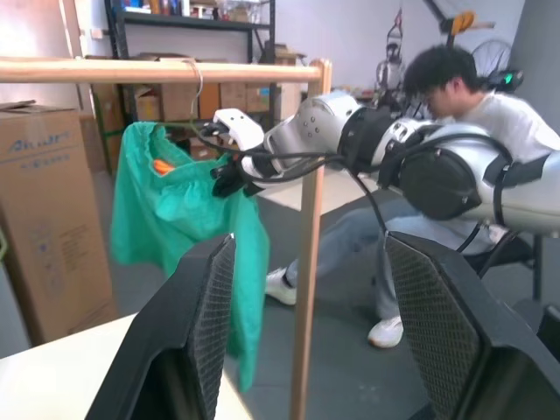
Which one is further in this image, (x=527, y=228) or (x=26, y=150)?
(x=26, y=150)

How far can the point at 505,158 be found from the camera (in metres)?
0.285

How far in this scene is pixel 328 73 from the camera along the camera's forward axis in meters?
0.545

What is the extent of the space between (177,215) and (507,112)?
3.125 ft

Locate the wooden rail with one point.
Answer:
(132, 70)

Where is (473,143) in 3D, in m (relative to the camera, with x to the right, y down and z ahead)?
(0.163, -0.058, 0.289)

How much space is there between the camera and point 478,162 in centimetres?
27.9

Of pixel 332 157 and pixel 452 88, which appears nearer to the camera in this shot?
pixel 332 157

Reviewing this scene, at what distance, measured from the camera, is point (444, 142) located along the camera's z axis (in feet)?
0.950

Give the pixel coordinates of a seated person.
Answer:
[437,106]

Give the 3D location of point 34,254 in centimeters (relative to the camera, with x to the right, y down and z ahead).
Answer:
(-71.8, 12.3, 98.8)

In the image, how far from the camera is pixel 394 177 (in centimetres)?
32.0

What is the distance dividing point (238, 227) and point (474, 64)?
90.5 cm

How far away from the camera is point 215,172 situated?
45.6cm

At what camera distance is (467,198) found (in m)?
0.278

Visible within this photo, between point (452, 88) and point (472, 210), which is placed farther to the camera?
point (452, 88)

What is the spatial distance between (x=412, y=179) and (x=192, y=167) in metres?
0.310

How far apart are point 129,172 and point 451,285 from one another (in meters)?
0.534

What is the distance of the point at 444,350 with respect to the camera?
7.2 centimetres

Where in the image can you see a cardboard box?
[43, 211]
